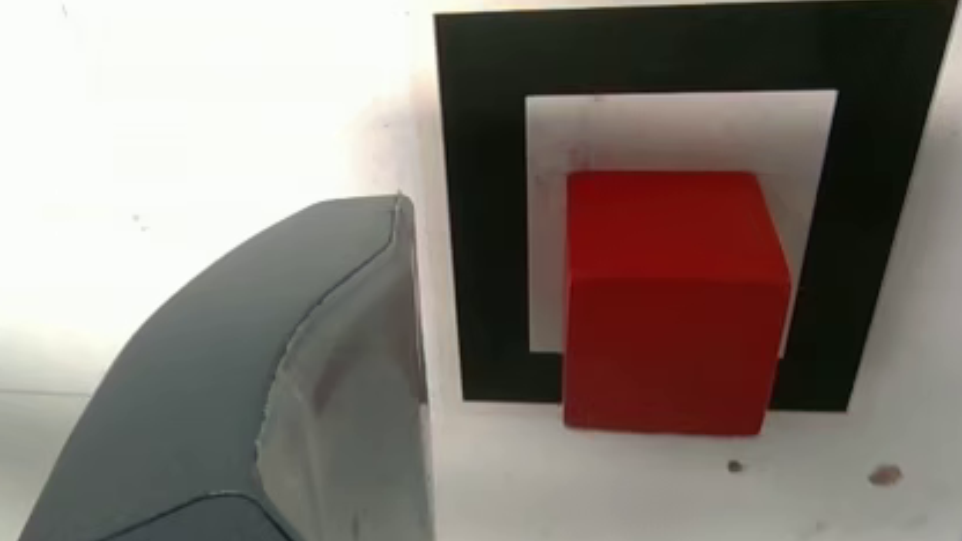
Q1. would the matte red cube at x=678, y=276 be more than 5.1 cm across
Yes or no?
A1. no

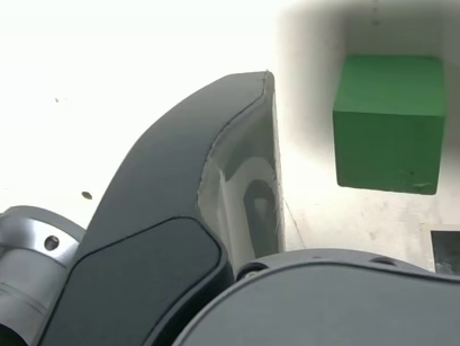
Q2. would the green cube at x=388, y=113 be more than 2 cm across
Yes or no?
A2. yes

